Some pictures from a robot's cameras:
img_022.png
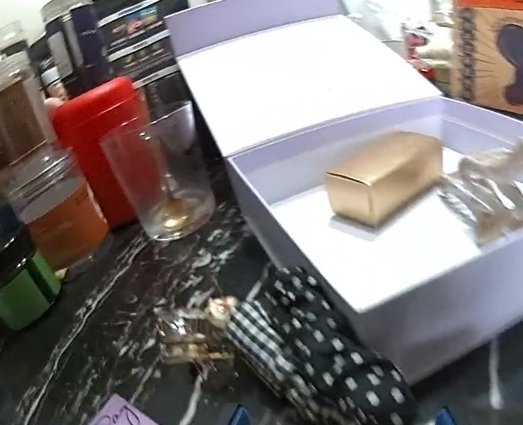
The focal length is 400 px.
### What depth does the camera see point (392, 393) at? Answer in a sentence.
It's about 0.115 m away.

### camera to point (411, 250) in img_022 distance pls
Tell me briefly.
Approximately 0.244 m.

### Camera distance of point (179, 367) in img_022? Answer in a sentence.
It's about 0.218 m away.

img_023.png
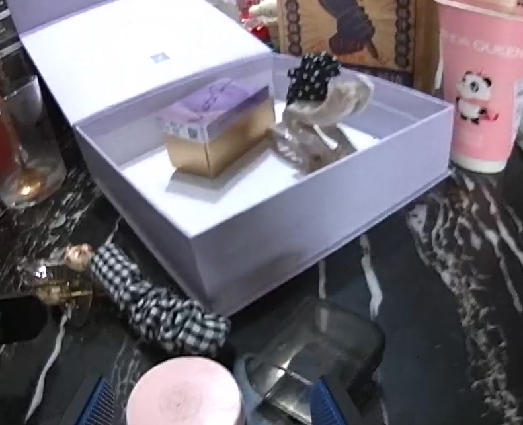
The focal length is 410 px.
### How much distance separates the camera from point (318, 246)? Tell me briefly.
0.235 m, roughly.

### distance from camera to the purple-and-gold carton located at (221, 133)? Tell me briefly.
Looks like 0.313 m.

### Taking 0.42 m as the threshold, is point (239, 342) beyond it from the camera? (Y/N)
N.

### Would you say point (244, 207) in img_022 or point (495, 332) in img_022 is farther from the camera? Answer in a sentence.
Point (244, 207) in img_022 is more distant.

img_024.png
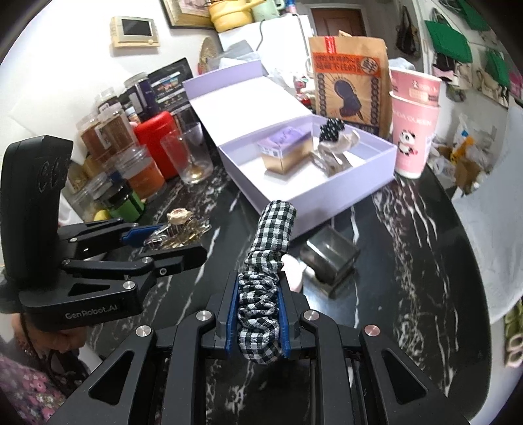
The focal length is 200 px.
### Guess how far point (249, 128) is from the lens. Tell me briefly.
Close to 0.369 m.

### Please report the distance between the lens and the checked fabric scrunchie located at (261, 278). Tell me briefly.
About 0.101 m from the camera.

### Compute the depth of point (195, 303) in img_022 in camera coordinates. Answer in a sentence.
The depth is 0.267 m.

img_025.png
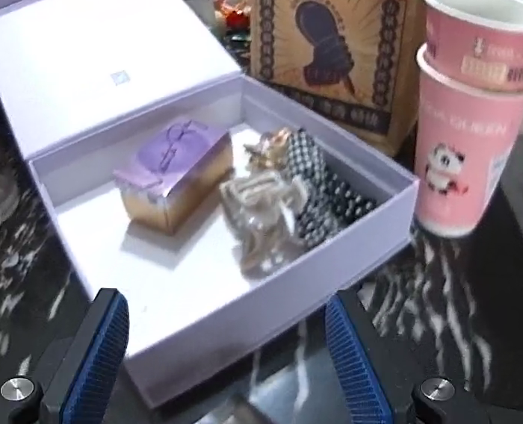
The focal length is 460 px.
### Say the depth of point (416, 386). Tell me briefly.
Roughly 0.084 m.

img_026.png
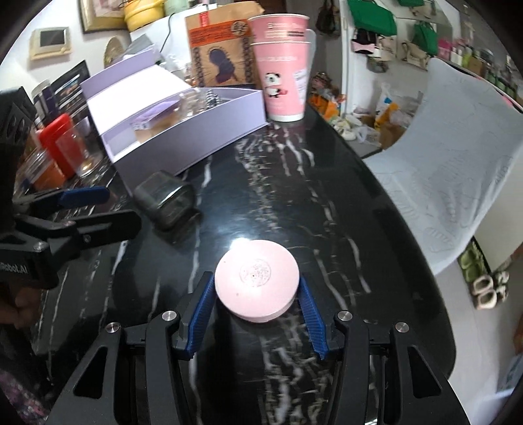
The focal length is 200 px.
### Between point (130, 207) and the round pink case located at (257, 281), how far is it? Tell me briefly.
~0.185 m

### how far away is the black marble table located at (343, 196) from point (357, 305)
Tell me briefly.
Best guess: 0.101 m.

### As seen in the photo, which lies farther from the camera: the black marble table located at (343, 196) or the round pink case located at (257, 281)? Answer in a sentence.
The black marble table is the farther one.

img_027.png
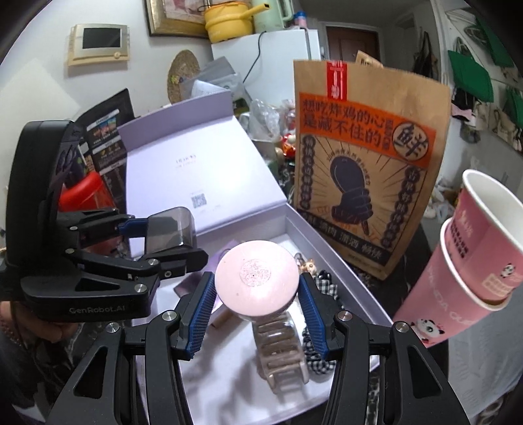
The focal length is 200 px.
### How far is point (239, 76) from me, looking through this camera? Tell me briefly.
Around 0.430 m.

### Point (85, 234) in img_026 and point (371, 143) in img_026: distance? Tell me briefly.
Looks like 1.974 m.

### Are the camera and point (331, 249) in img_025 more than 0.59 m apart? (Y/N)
N.

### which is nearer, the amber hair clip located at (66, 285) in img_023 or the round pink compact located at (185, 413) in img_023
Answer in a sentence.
That's the round pink compact.

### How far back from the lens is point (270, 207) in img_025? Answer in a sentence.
I'd say 0.281 m.

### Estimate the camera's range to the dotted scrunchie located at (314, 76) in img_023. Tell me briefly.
Around 0.268 m.

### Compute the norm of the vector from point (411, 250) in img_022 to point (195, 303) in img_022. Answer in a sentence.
The distance is about 0.151 m.

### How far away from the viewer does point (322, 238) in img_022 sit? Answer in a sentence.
Its depth is about 0.286 m.

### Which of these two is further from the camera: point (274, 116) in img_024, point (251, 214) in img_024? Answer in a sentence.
The more distant is point (274, 116) in img_024.

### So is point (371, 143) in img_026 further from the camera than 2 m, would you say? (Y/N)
N.

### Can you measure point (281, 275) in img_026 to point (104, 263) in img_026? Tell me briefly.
~0.173 m

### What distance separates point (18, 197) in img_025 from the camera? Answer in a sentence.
The camera is 0.392 m from point (18, 197) in img_025.

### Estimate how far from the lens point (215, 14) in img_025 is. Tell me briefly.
Roughly 0.544 m.

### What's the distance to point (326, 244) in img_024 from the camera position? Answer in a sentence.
It's 0.182 m away.

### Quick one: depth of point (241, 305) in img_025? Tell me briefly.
Approximately 0.249 m.

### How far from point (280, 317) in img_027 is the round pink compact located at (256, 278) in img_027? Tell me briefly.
Around 0.065 m, point to point.

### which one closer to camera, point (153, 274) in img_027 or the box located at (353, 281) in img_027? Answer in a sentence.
That would be point (153, 274) in img_027.

